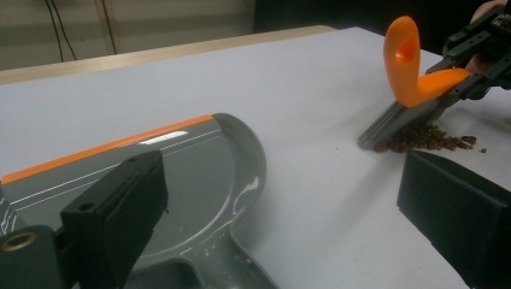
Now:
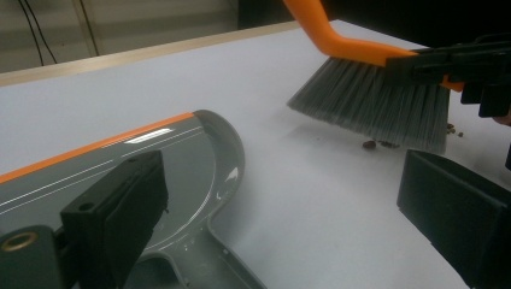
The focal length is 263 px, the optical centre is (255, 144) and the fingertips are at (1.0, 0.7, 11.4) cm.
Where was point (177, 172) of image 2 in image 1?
[194, 176]
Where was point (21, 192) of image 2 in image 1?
[32, 191]
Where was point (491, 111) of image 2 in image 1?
out of view
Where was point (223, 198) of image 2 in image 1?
[244, 204]
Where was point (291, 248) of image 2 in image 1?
[311, 259]
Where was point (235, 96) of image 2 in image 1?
[254, 100]
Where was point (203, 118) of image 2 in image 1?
[222, 121]
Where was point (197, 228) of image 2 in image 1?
[218, 233]
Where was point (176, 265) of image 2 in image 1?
[199, 271]
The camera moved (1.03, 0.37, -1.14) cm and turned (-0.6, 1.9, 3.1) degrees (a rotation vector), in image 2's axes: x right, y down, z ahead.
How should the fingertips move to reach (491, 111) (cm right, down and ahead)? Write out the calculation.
Match in image 1: out of view, so can't triangulate
Estimated depth: about 19.2 cm
Right of the camera: about 17.4 cm
Down from the camera: about -2.5 cm
Offset = (right, down, depth) - fingertips = (17.4, -2.5, 19.2) - (1.0, 0.7, 11.4) = (16.4, -3.2, 7.8) cm
Between the fingers? no
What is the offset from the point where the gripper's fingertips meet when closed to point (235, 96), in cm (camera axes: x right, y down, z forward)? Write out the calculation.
Match in image 1: (254, 100)
Lens distortion: small
Corrected for the turn = (254, 100) rotated by (0.6, -1.9, -3.1) degrees = (243, 97)
Shift in x = 243 - 235 = 8 px, too small to triangulate
Estimated depth: about 32.4 cm
Right of the camera = (x - centre x) * depth / focal length = (235 - 255) * 32.4 / 263 = -2.5 cm
Down from the camera = (y - centre y) * depth / focal length = (96 - 144) * 32.4 / 263 = -5.9 cm
Offset = (right, down, depth) - fingertips = (-2.5, -5.9, 32.4) - (1.0, 0.7, 11.4) = (-3.5, -6.6, 21.0) cm
Between the fingers? no
